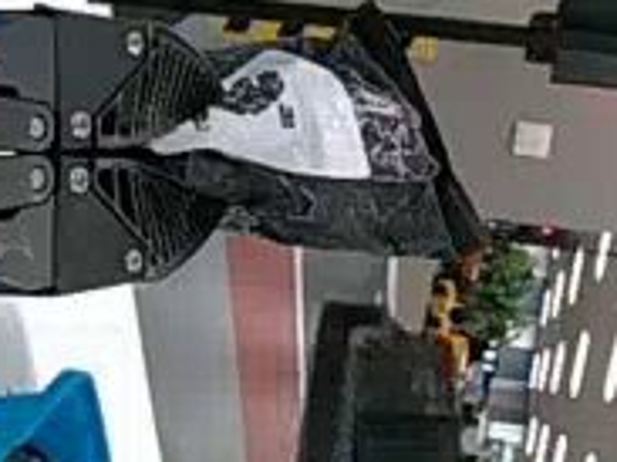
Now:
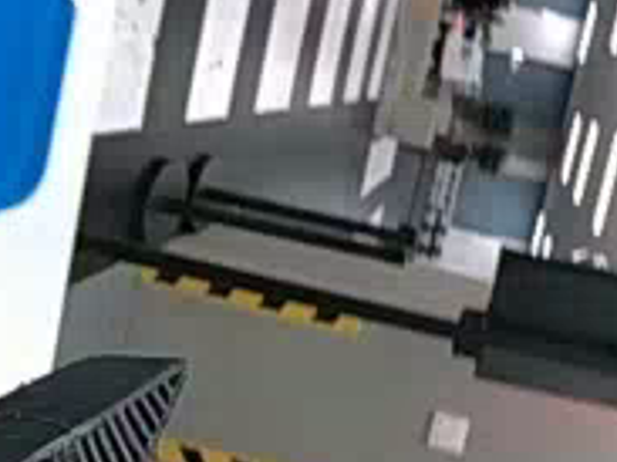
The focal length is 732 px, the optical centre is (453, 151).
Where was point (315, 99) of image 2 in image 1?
out of view
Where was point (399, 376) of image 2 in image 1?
[478, 93]
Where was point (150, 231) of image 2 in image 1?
out of view
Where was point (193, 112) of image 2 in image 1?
out of view
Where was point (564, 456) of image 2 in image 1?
out of view
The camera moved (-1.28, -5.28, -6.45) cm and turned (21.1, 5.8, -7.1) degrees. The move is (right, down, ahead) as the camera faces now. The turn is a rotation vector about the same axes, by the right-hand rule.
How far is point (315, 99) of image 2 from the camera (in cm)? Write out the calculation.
Same point in image 1: out of view, so can't triangulate
Estimated depth ≈ 437.5 cm
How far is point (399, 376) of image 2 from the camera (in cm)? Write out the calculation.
Same point in image 1: (478, 93)
Lens distortion: small
With the camera's turn undone = (478, 93) rotated by (-21.1, -5.8, 7.1) degrees = (393, 367)
Shift in y = 367 - 376 = -9 px, too small to triangulate
Estimated depth ≈ 246.3 cm
